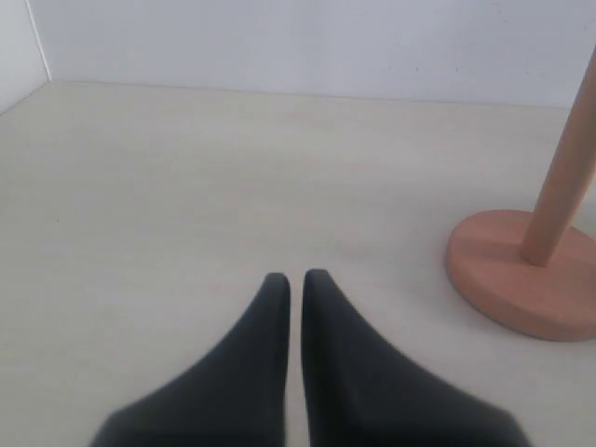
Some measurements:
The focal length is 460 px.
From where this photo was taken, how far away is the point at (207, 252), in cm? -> 40.1 cm.
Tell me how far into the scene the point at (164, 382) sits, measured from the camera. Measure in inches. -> 11.7 in.
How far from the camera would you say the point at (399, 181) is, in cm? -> 49.8 cm.
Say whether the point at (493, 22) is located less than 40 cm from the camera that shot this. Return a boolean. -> False
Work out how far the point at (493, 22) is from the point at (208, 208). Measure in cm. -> 44.3 cm.
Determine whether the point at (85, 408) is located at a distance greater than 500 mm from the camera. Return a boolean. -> False
